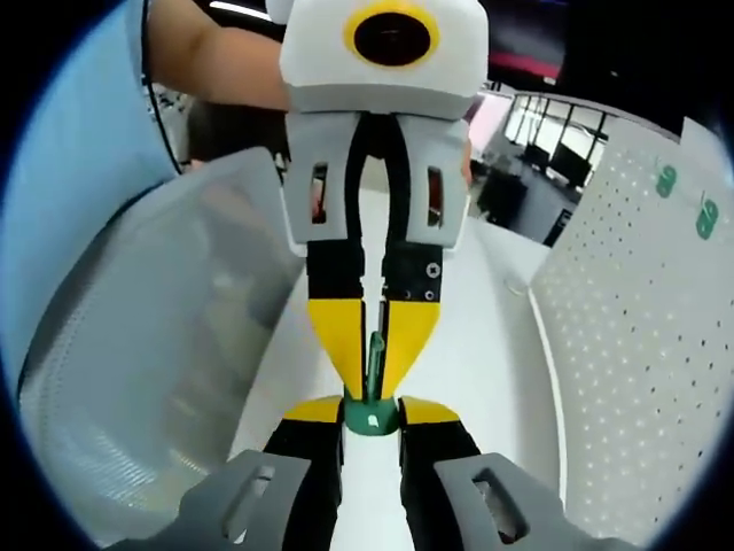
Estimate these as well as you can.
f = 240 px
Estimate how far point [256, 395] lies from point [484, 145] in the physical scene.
about 784 millimeters
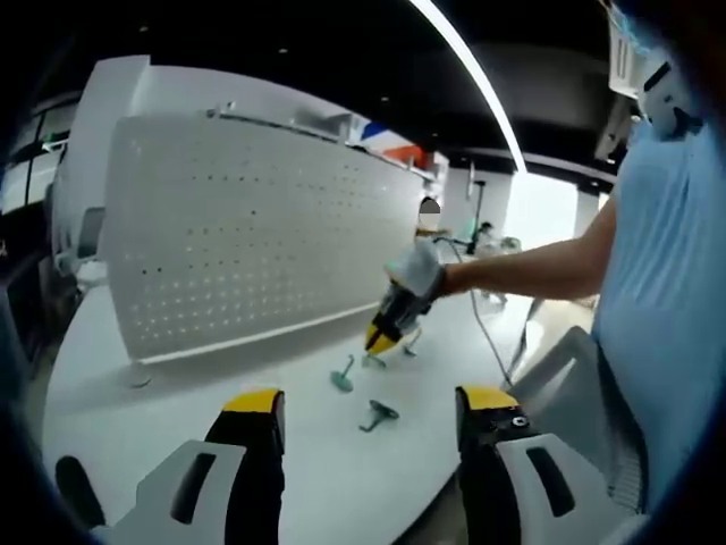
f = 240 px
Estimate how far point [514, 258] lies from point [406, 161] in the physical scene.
about 4625 millimeters
